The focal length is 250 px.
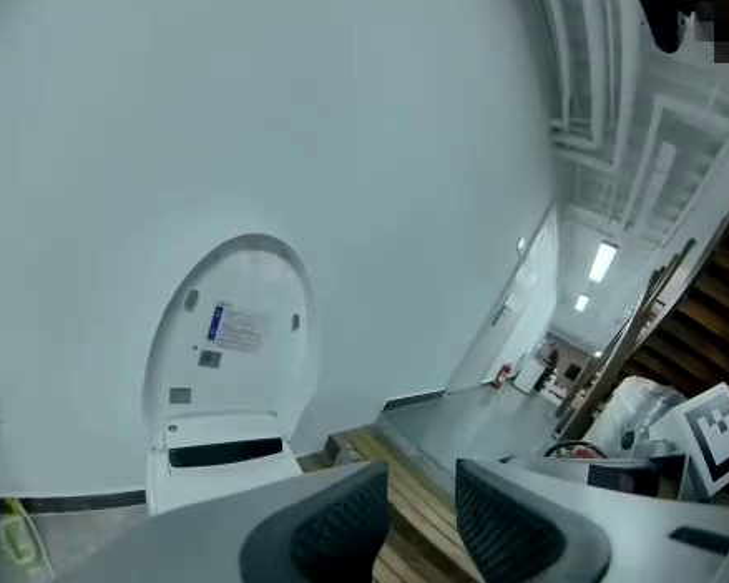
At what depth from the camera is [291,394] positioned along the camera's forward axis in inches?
27.71

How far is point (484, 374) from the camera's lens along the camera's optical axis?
8.933 ft

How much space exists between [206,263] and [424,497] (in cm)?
128.9

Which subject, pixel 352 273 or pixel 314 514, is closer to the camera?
pixel 314 514

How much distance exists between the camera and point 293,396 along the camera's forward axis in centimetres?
70.2

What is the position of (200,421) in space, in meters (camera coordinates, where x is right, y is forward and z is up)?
(-0.435, 0.556, -0.305)

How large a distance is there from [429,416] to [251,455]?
4.961 feet

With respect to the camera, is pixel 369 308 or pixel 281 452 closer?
pixel 281 452

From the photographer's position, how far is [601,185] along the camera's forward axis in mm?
1608

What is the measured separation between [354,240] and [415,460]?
1197mm

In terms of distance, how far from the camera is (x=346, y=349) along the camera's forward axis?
1036 millimetres

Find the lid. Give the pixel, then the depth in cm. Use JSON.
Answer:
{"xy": [228, 342], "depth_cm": 59.9}

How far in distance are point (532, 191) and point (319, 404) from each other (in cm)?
193.1

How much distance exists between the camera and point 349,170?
0.731 m

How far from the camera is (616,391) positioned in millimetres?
1343

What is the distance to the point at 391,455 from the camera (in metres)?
1.203

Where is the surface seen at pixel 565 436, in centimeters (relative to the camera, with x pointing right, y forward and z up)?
(213.0, 185.7, -151.5)

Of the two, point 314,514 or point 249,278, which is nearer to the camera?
point 314,514
